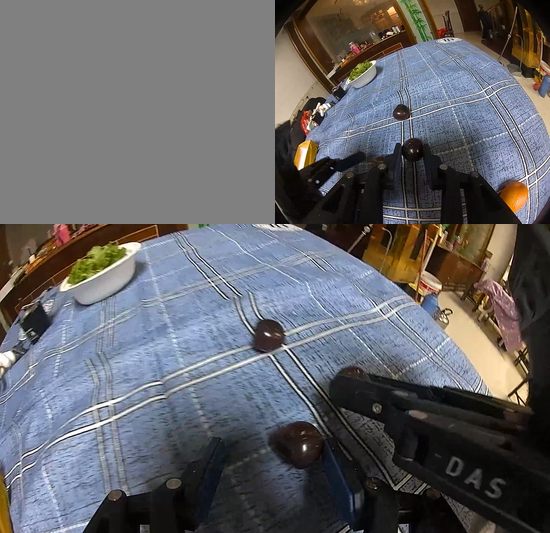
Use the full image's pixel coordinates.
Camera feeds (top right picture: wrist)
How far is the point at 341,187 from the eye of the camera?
0.05m

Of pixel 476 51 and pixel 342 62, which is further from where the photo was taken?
pixel 342 62

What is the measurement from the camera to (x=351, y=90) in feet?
1.29

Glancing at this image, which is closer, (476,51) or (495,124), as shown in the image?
(495,124)

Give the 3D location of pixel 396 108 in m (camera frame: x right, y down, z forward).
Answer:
(-0.024, -0.018, 0.178)

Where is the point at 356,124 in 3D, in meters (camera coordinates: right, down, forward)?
(-0.133, 0.013, 0.234)

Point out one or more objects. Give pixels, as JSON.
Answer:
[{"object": "orange", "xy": [515, 195]}, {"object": "yellow-rimmed tray", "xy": [306, 155]}]

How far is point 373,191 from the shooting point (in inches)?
2.02

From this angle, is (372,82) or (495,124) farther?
(372,82)

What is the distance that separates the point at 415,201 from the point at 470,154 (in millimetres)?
87

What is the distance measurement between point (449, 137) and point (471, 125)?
3.7 centimetres

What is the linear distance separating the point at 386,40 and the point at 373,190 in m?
1.15

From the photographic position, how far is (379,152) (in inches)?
6.32

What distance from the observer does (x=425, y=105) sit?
18.3cm

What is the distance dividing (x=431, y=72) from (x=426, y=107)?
0.11 m

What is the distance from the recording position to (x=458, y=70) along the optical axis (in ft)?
0.66

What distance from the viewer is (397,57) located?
1.314ft

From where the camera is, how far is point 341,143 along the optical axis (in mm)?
218
